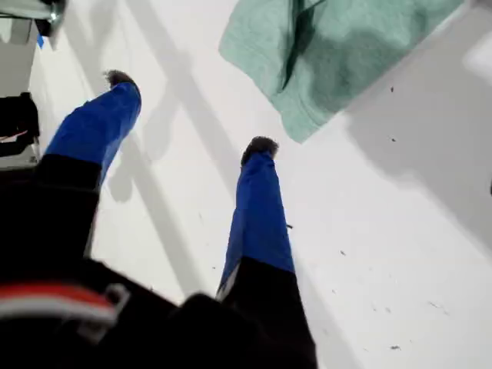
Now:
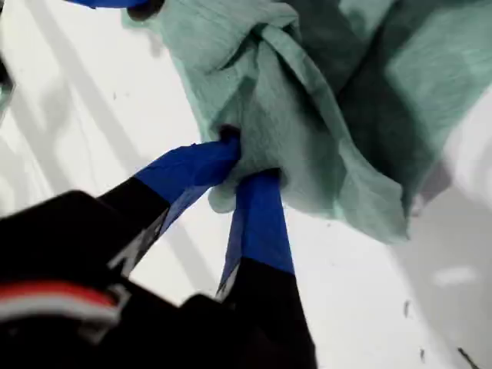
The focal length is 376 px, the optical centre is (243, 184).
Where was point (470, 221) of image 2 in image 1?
out of view
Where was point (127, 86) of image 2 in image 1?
out of view
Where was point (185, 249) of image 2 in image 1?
[235, 156]
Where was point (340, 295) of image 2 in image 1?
[429, 205]
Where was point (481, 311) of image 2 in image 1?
out of view
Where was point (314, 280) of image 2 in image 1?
[393, 185]
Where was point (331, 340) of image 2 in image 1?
[407, 265]
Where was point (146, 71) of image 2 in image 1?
out of view
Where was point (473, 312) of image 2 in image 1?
out of view
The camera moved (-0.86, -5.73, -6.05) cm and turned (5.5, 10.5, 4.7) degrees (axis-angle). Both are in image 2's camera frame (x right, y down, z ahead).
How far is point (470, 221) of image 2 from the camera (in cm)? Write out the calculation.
Match in image 1: out of view, so can't triangulate
Estimated depth ≈ 21.1 cm
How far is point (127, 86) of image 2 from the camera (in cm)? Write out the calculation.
Match in image 1: out of view, so can't triangulate
Estimated depth ≈ 38.7 cm
